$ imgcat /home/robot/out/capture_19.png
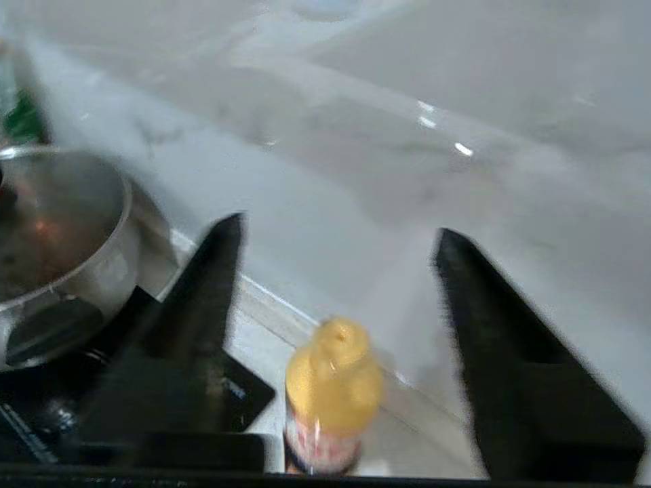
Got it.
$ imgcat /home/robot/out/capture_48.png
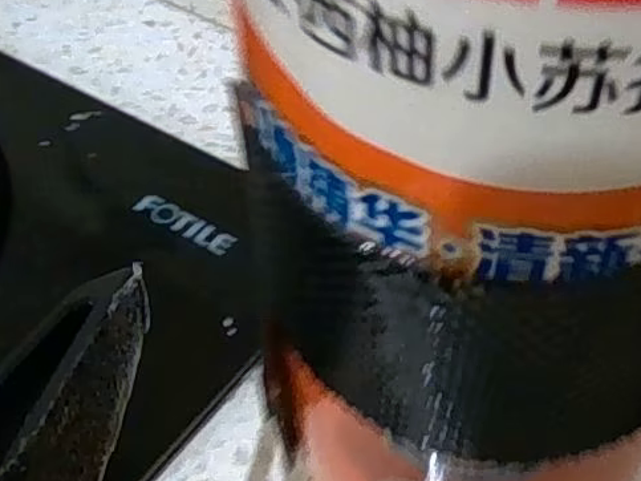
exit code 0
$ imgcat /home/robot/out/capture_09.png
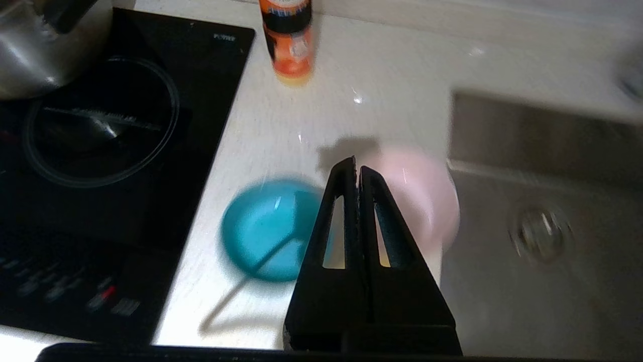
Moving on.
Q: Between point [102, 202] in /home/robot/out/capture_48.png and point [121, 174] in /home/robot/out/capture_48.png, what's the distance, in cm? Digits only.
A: 1.1
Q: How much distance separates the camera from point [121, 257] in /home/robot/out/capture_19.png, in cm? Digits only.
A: 41.7
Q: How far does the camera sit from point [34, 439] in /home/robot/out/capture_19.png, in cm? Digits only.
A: 37.2
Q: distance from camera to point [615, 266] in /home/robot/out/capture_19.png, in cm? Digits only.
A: 27.1
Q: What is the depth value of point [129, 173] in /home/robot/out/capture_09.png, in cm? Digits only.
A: 36.7
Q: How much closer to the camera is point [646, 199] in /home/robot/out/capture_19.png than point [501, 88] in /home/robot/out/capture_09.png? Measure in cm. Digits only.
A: 18.8
